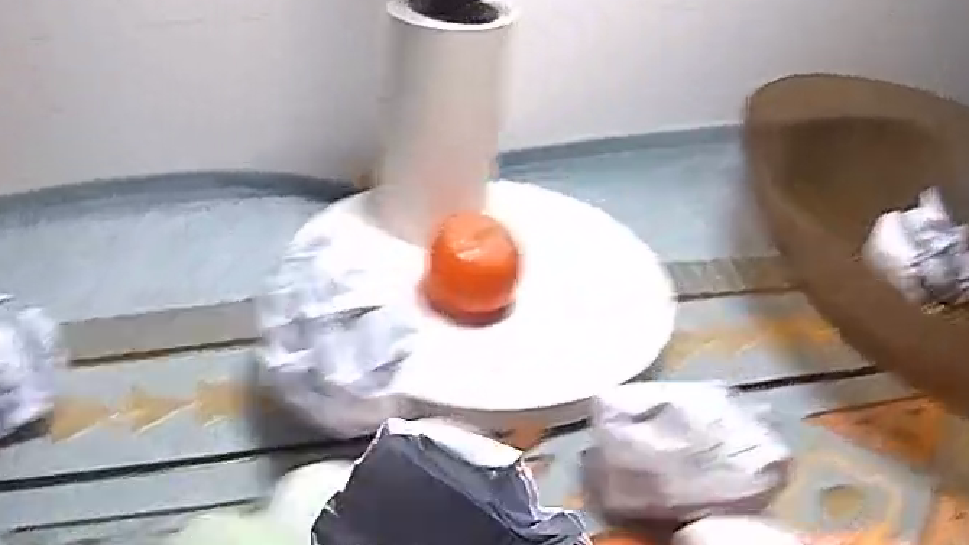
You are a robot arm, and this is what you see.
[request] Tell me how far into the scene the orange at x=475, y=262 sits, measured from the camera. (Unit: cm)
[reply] ~32.2 cm
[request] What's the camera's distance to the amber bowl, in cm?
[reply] ~45.3 cm
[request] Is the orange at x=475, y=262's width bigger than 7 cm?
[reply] No
